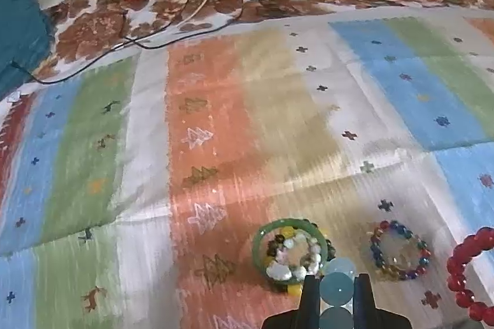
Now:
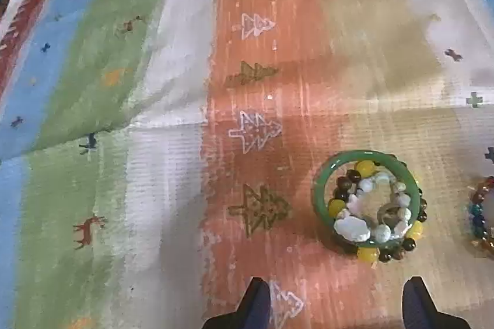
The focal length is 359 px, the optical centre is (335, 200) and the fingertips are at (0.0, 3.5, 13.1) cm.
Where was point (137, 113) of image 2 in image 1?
[119, 212]
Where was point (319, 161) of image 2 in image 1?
[254, 232]
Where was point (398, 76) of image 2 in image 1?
[306, 161]
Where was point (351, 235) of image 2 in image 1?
[277, 276]
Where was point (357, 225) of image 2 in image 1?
[281, 269]
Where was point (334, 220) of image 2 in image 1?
[266, 268]
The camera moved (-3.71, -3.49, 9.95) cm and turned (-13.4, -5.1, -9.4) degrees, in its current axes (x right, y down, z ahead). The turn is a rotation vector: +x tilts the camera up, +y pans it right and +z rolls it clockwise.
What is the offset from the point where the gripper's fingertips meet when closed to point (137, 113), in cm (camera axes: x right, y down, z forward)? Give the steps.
In image 1: (119, 212)
Lens distortion: too large to triangulate
Depth by eye: about 26.9 cm
Right of the camera: about -17.0 cm
Down from the camera: about -7.4 cm
Offset = (right, down, depth) - fingertips = (-17.0, -7.4, 26.9) - (0.0, 3.5, 13.1) = (-17.0, -10.9, 13.8) cm
Between the fingers? no
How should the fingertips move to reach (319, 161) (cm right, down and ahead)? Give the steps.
In image 1: (254, 232)
Lens distortion: too large to triangulate
Depth by eye: about 26.7 cm
Right of the camera = (x - centre x) * depth / focal length = (319 - 335) * 26.7 / 359 = -1.2 cm
Down from the camera = (y - centre y) * depth / focal length = (161 - 200) * 26.7 / 359 = -2.9 cm
Offset = (right, down, depth) - fingertips = (-1.2, -2.9, 26.7) - (0.0, 3.5, 13.1) = (-1.2, -6.4, 13.6) cm
Between the fingers? no
